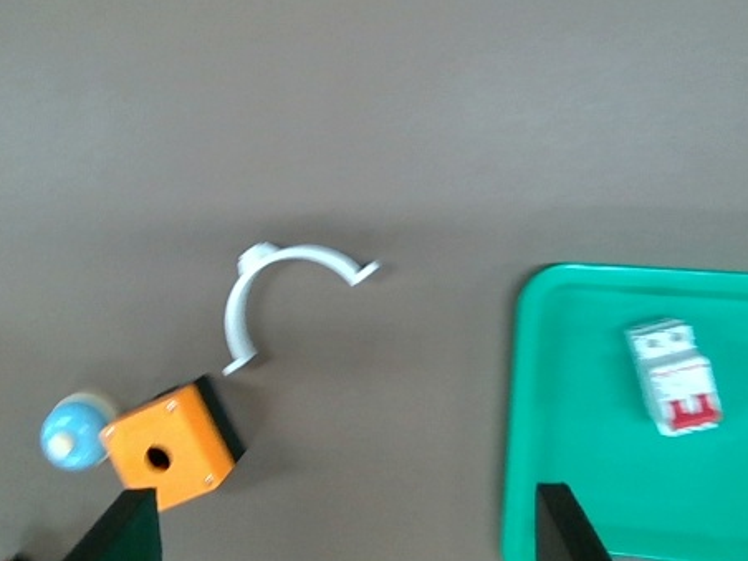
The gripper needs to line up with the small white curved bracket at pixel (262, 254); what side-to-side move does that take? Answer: Left by 8.8 cm.
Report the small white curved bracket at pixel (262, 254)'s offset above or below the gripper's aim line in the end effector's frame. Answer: Up by 2.7 cm.
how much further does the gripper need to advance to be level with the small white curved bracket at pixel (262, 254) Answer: 35.5 cm.
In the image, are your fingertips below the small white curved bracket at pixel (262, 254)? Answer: Yes.
